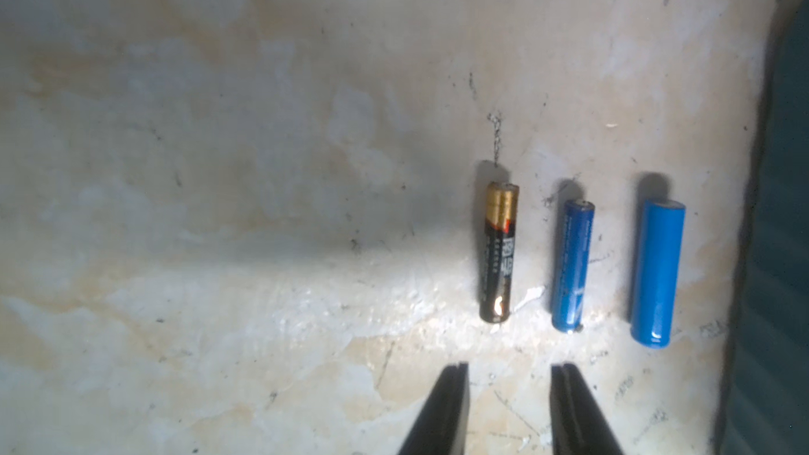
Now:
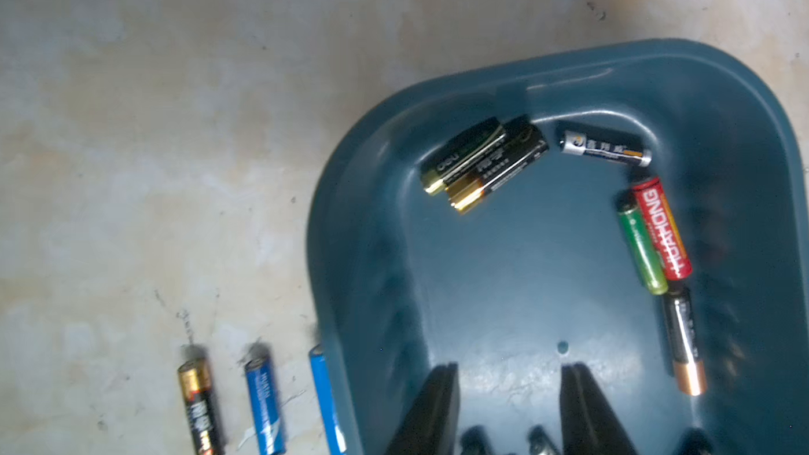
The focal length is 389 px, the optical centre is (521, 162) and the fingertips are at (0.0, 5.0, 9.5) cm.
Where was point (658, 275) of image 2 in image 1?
out of view
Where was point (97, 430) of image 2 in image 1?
[347, 250]
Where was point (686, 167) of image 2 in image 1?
out of view
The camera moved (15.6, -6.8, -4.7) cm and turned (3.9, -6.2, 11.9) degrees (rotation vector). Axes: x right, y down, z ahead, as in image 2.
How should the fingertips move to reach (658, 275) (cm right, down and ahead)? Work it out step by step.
In image 1: out of view, so can't triangulate
Estimated depth ≈ 18.7 cm
Right of the camera ≈ 6.6 cm
Down from the camera ≈ 5.1 cm
From the fingertips = (right, down, depth) - fingertips = (6.6, 5.1, 18.7) - (0.0, 5.0, 9.5) = (6.6, 0.1, 9.2) cm
Is that point where the fingertips would close? no
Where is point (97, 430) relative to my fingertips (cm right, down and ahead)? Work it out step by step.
In image 1: (347, 250)
Lens distortion: small
Corrected for the turn = (347, 250) rotated by (-3.9, 6.2, -11.9) degrees = (416, 304)
Disparity in x = 416 - 97 = 319 px
Pixels from centre = 416 - 521 = -105 px
Depth = (focal length × move right - pixels from centre × move ahead) / disparity = (389 × 15.6 - (-105) × (-4.7)) / 319 = (6068.4 - 493.5) / 319 = 5574.9 / 319 = 17.5 cm
Right of the camera ≈ -19.2 cm
Down from the camera ≈ 11.4 cm
From the fingertips = (right, down, depth) - fingertips = (-19.2, 11.4, 17.5) - (0.0, 5.0, 9.5) = (-19.2, 6.4, 8.0) cm
Is that point where the fingertips would close? no
